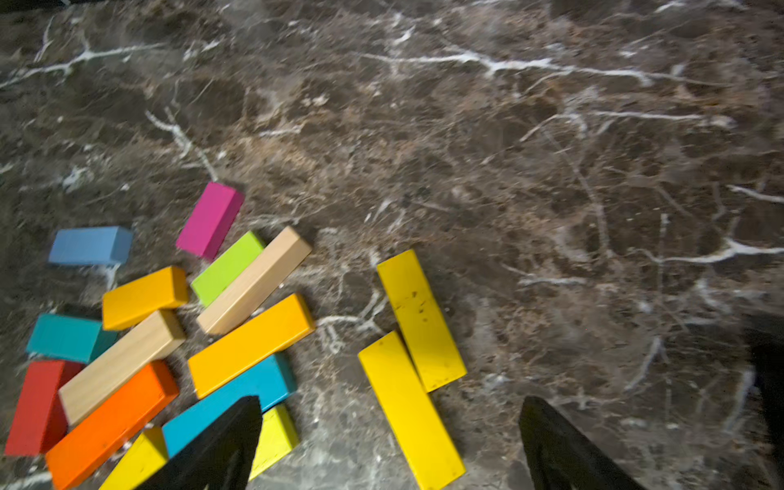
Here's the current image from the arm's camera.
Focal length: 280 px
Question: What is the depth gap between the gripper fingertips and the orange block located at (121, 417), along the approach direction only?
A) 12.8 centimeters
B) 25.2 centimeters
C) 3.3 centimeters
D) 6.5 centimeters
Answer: D)

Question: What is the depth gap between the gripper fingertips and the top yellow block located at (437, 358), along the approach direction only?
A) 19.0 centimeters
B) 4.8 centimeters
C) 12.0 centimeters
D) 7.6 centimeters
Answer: D)

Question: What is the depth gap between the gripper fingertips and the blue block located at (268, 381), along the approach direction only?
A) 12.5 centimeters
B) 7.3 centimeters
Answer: B)

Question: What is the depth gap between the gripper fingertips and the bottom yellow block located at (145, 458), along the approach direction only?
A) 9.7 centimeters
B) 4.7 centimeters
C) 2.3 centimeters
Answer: B)

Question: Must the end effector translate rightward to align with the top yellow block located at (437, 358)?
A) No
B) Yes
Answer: B)

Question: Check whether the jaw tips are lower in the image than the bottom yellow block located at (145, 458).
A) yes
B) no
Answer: B)

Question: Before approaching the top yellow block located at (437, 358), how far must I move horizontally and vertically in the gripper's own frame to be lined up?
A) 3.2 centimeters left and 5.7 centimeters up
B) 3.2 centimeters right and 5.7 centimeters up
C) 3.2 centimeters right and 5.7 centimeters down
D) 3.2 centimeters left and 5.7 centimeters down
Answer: C)

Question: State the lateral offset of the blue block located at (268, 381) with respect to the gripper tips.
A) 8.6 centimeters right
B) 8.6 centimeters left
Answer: B)

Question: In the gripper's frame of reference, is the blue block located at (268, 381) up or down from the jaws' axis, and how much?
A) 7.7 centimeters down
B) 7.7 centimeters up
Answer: A)

